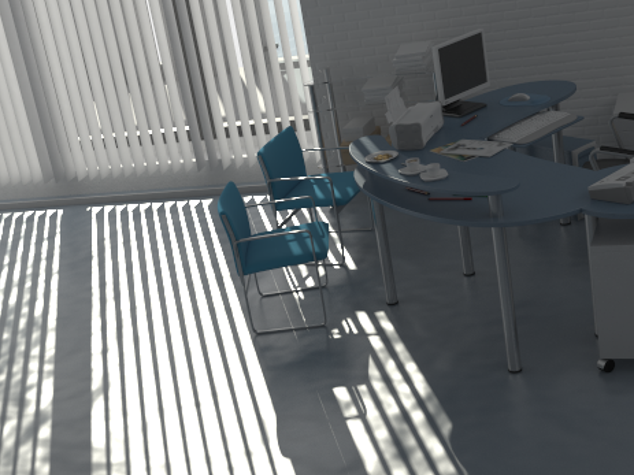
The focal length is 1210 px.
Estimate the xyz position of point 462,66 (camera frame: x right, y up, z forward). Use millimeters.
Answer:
(780, 929, 6790)

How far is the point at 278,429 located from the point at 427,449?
72 centimetres

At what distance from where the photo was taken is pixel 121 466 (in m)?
5.36

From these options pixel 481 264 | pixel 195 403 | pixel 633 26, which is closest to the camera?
pixel 195 403

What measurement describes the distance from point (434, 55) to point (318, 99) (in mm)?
1736

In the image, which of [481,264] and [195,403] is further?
[481,264]

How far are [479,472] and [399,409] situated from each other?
0.65m

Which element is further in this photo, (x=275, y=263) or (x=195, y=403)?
(x=275, y=263)

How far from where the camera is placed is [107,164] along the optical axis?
9143 mm

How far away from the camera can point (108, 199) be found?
903 cm

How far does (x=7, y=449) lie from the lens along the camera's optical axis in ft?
18.6

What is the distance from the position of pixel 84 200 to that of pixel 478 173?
13.3 ft

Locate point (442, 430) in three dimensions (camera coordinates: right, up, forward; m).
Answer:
(0.53, -0.82, 5.23)

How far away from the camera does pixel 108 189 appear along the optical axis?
9.27 metres

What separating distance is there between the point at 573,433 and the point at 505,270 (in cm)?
78

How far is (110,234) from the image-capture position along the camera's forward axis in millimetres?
8339

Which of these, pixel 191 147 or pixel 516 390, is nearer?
pixel 516 390

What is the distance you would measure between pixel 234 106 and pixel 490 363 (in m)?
4.00

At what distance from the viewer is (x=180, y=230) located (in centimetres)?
817

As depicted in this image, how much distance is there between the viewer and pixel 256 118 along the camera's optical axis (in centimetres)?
856

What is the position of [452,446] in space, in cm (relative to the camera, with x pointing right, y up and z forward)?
(56, -87, 510)

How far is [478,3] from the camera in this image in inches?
305

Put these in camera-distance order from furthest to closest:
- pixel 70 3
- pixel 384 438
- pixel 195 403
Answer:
pixel 70 3, pixel 195 403, pixel 384 438
